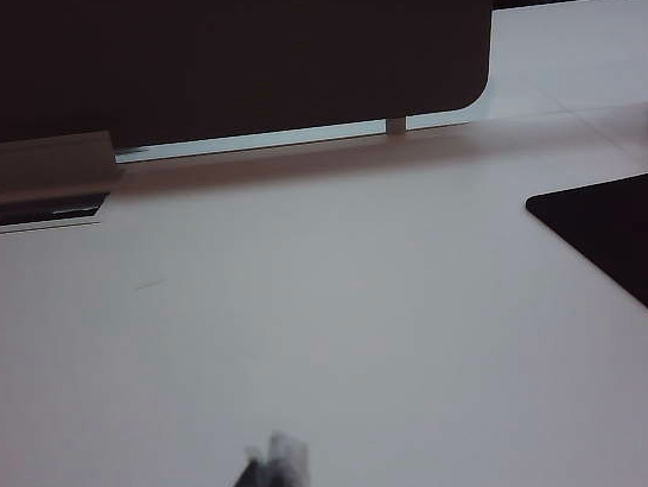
Q: please estimate depth for the point at <67, 202>
Use cm. No need to be exact. Answer in JSON.
A: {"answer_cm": 57}
Q: please estimate depth for the point at <175, 290>
Use cm. No need to be exact. Answer in JSON.
A: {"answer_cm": 40}
Q: please estimate depth for the point at <217, 121>
Use cm. No need to be exact. Answer in JSON.
A: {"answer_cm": 62}
Q: please estimate depth for the point at <157, 462>
Use cm. No need to be exact. Answer in JSON.
A: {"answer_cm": 26}
Q: please estimate depth for the point at <421, 482>
Use cm. No need to be exact. Answer in JSON.
A: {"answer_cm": 24}
